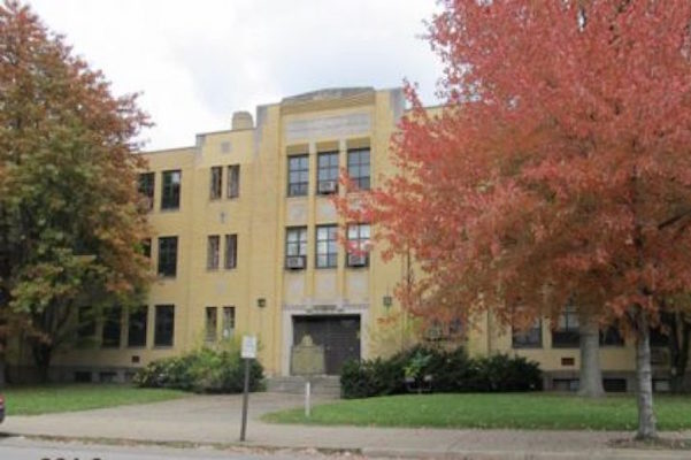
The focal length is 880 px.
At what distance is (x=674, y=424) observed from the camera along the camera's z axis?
17484 mm

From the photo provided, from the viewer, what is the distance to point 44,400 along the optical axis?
2661 centimetres

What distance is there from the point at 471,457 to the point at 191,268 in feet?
81.9

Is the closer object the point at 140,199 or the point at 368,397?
the point at 368,397

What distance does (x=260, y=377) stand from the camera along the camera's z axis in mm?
33438

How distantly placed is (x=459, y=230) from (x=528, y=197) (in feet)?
3.78

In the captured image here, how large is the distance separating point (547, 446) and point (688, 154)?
5.48 meters

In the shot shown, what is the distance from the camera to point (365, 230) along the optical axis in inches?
1339

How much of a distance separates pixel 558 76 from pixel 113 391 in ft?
75.9

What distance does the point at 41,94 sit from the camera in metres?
31.5

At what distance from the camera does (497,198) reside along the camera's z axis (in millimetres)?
12797

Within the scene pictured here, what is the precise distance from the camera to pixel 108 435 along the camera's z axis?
1811cm

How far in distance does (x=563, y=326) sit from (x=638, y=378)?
16.4 meters

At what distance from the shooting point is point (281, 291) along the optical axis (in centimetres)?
3566

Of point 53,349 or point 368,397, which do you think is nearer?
point 368,397

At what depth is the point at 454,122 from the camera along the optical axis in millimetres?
14977

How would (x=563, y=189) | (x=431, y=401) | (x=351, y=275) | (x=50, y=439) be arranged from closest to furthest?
1. (x=563, y=189)
2. (x=50, y=439)
3. (x=431, y=401)
4. (x=351, y=275)

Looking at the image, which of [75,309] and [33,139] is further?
[75,309]

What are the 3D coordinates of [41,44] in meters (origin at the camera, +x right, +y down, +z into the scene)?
(-10.92, -6.68, 31.67)

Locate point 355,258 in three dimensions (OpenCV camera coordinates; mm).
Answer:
(407, 1108, 34625)

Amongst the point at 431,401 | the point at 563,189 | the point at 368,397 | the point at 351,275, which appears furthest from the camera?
the point at 351,275

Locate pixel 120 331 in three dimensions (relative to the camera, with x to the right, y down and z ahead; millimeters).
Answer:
(-9898, 4469, 38656)

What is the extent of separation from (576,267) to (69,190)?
73.1 feet
